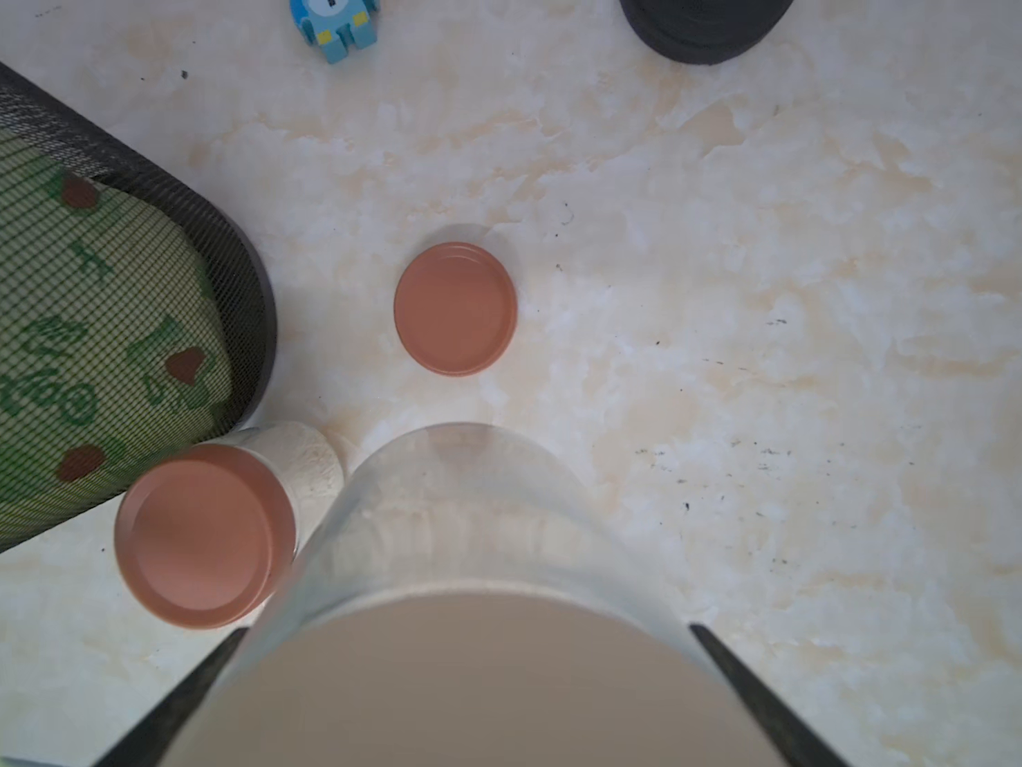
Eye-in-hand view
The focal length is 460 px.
If the reddish-brown lid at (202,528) were knocked straight sideways toward the farther of the photo's left and right edges, which edge would it head for, right or left?
right
Would the reddish-brown lid mostly fit inside a crop of the image's right half?
no
Which of the reddish-brown lid or the blue owl block at (346,30) has the larger y coordinate if y increases upward in the image?
the blue owl block
For a person standing where the camera is and facing the same way, which hand, left or right, is farther from the blue owl block at (346,30)?
right
